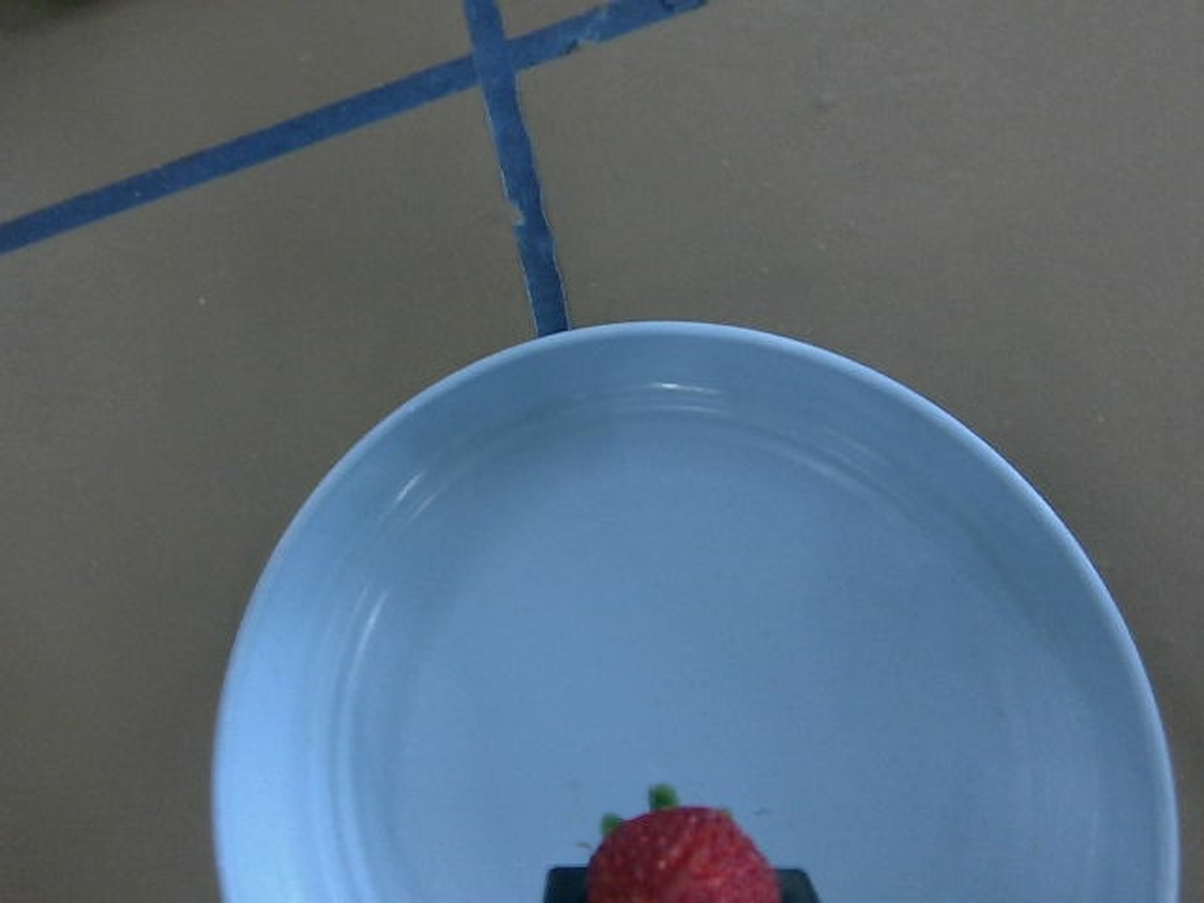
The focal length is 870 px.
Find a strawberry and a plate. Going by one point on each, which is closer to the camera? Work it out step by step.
Strawberry: pixel (680, 855), depth ≈ 12.7 cm
Plate: pixel (697, 555), depth ≈ 20.6 cm
Compare the depths: 12.7 < 20.6
Answer: strawberry
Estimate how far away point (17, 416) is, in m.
0.27
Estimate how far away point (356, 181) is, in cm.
24.7
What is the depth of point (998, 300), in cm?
20.4
